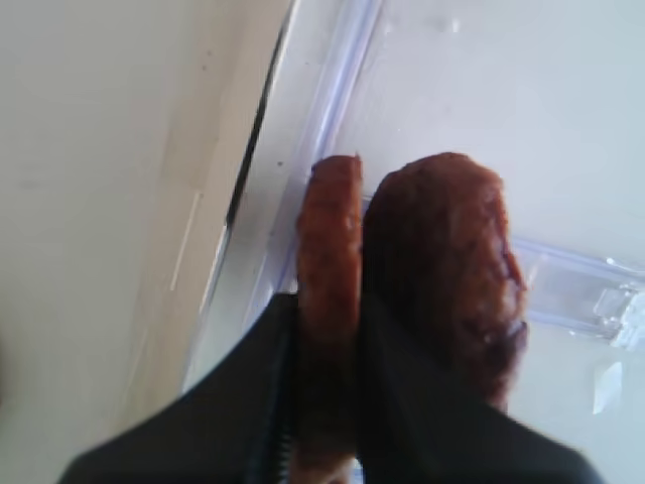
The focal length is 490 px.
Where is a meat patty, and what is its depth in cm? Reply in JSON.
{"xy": [330, 214], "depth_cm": 10.4}
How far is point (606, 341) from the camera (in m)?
0.23
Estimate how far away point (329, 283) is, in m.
0.10
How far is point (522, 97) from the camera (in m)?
0.18
